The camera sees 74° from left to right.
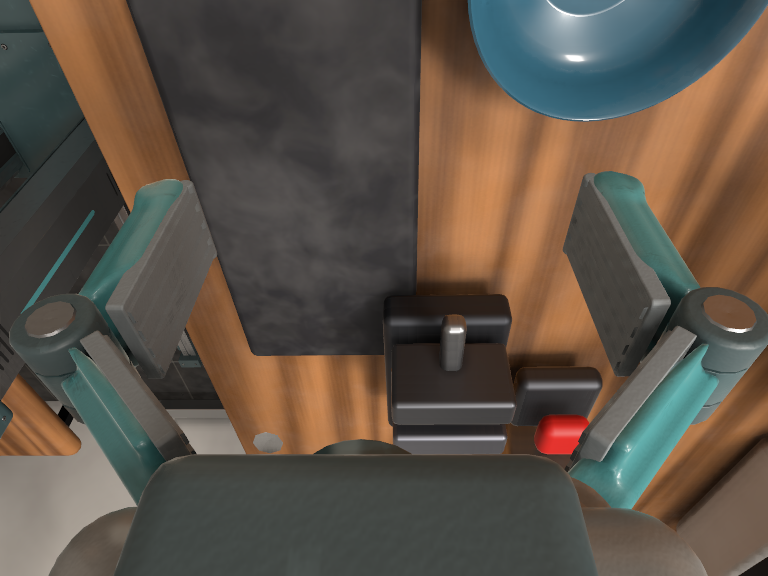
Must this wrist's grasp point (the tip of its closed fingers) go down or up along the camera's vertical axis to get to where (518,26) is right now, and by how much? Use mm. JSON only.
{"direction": "up", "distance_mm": 132}

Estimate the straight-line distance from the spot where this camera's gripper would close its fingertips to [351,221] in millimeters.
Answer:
265

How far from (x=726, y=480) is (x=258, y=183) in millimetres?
755

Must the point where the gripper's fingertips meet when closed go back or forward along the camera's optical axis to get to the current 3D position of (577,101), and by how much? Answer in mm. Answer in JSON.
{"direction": "forward", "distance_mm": 164}

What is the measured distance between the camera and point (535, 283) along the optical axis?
1.532 ft

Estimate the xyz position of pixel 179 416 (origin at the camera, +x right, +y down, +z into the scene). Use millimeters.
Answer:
(-764, 480, 1902)

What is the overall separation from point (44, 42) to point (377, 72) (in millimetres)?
760

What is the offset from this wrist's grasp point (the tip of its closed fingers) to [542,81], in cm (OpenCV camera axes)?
(9.3, -10.3, 16.7)

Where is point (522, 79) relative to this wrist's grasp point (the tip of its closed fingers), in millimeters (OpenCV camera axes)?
(79, -101, 159)

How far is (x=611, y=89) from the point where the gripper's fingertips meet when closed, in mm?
233

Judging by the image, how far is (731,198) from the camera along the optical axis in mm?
398

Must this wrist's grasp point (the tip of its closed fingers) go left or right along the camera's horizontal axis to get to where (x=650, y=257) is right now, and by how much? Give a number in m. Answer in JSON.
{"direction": "right", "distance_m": 0.052}

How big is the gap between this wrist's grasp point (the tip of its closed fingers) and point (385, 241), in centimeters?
27.6

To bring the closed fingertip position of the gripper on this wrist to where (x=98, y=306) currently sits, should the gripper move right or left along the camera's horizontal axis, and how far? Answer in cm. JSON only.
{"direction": "left", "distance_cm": 5.8}

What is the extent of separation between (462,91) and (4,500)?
2.13 metres

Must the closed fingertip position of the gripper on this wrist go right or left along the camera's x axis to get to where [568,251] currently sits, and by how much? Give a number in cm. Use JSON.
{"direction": "right", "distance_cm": 4.8}

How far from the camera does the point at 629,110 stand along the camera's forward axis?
290mm

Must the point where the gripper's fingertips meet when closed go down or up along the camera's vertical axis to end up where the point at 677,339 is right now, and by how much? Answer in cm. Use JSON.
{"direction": "down", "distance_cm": 2.9}

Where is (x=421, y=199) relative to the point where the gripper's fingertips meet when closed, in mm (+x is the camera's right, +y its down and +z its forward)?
(29, -50, 268)

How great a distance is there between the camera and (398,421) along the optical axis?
15.63 inches
